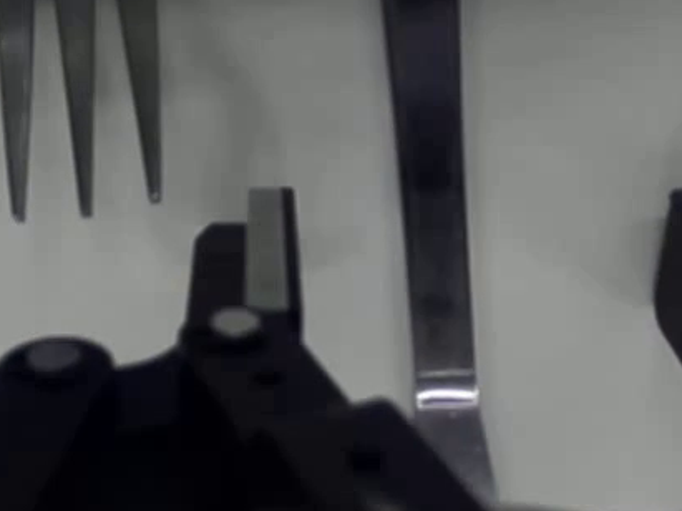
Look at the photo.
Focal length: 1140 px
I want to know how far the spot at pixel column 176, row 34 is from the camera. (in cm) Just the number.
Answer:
16.5
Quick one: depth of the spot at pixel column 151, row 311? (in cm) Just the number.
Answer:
17.7
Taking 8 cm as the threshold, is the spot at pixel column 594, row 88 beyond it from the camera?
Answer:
Yes
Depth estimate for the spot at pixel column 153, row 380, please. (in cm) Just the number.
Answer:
12.4
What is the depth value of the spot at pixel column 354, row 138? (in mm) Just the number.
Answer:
170
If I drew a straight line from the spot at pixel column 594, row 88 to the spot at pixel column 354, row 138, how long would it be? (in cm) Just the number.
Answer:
3.6
